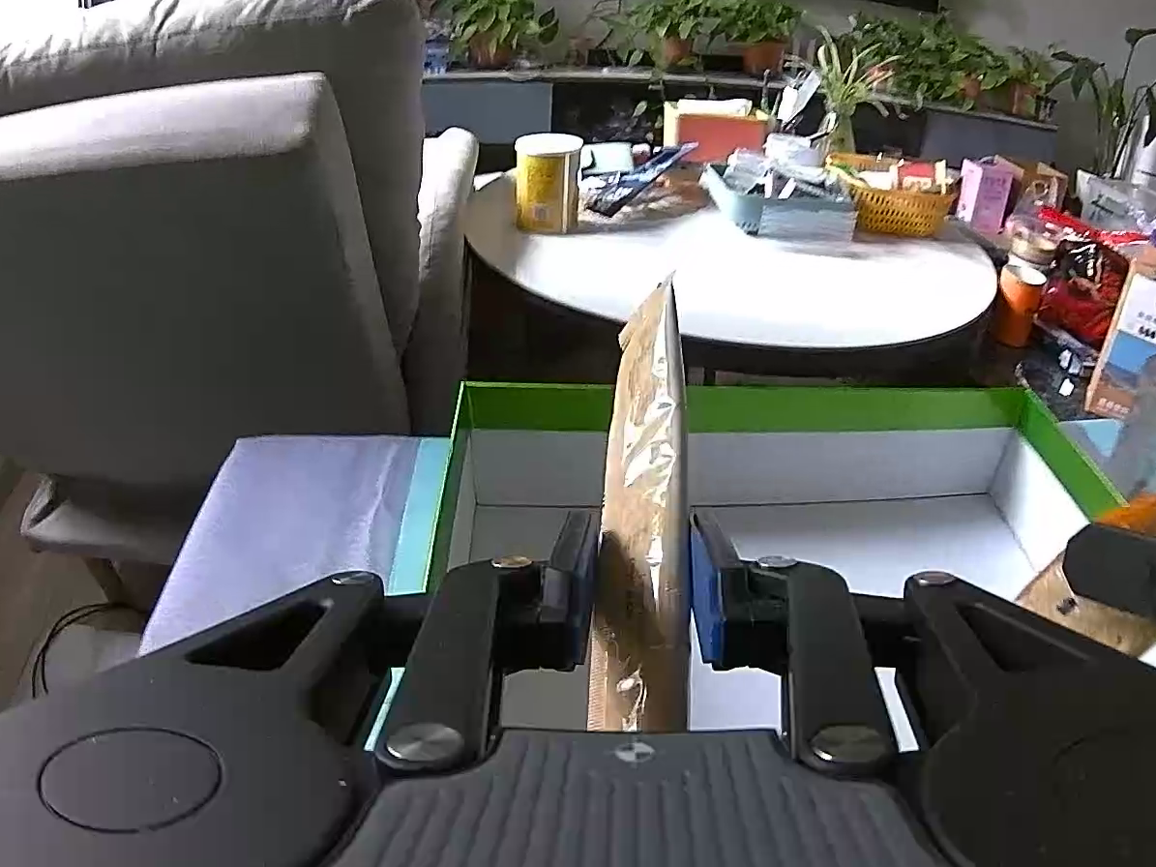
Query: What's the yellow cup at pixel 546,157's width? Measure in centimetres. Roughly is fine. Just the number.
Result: 8
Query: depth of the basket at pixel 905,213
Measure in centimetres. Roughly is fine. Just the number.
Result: 97
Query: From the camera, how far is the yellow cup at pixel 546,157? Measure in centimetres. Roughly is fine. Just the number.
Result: 86
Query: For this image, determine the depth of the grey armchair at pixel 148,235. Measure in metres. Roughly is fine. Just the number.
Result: 0.39
